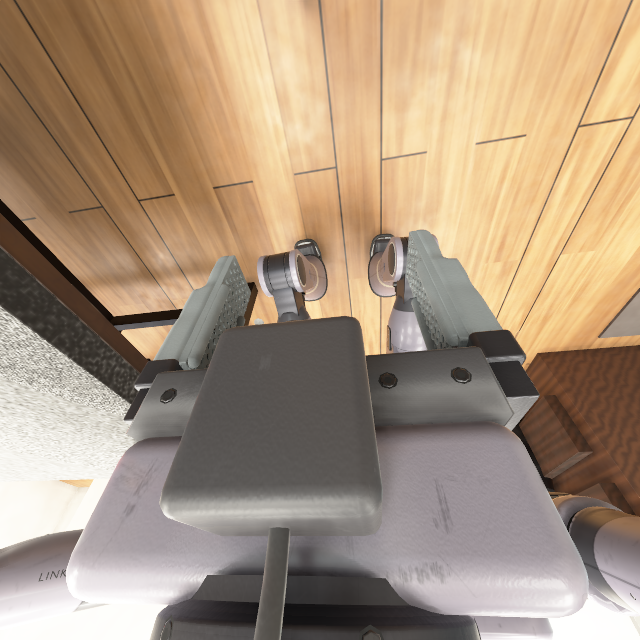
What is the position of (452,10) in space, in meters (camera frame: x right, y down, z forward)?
(0.308, -0.718, 0.622)

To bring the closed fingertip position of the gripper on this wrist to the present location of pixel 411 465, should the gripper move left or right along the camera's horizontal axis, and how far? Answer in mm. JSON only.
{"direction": "right", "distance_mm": 17}

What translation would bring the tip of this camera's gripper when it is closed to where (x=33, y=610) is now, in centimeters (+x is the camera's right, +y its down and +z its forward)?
(-29.7, 33.2, 12.2)

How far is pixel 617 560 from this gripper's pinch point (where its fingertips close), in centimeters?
36.3

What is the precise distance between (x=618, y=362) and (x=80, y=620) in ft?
10.827

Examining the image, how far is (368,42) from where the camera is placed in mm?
661

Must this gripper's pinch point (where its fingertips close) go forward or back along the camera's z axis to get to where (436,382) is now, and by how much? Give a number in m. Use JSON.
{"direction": "back", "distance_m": 0.089}

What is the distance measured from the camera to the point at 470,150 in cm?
81.8

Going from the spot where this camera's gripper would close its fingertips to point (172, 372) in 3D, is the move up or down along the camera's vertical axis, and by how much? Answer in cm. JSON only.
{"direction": "down", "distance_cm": 4.8}

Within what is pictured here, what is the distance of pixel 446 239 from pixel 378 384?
1.114 m

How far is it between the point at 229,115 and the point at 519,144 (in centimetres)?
86.1

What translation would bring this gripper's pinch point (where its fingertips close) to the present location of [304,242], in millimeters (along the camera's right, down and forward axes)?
(-60, -263, 865)

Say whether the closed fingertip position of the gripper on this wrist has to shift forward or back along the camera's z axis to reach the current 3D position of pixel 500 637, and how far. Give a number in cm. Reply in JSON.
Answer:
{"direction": "forward", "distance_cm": 9.7}

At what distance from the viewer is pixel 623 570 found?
228mm

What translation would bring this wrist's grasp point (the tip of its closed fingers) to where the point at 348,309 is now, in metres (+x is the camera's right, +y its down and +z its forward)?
(0.136, -0.019, 1.133)

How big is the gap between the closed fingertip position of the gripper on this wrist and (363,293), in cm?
108.4

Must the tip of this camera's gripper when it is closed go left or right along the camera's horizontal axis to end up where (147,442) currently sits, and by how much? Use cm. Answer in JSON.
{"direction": "left", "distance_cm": 4.5}

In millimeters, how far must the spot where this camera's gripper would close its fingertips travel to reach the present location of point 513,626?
384

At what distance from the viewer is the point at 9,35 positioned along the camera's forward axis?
663mm

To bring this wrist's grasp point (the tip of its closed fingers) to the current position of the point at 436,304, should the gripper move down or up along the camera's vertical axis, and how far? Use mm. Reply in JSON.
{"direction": "down", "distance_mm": 26}
